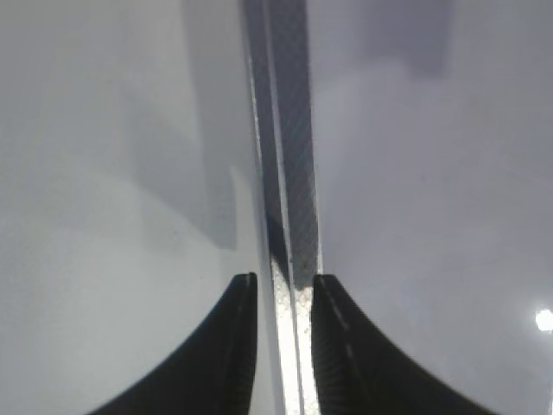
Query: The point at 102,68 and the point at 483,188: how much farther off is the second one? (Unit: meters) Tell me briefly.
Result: In this image, the point at 483,188 is behind the point at 102,68 by roughly 0.028m.
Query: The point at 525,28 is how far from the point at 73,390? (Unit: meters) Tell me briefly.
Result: From the point at 73,390 to the point at 525,28 it is 0.219m.
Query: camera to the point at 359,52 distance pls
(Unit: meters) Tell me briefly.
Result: The point at 359,52 lies at roughly 0.146m from the camera.
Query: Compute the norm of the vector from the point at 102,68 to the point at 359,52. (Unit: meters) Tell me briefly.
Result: Measured point to point, the point at 102,68 and the point at 359,52 are 0.086m apart.
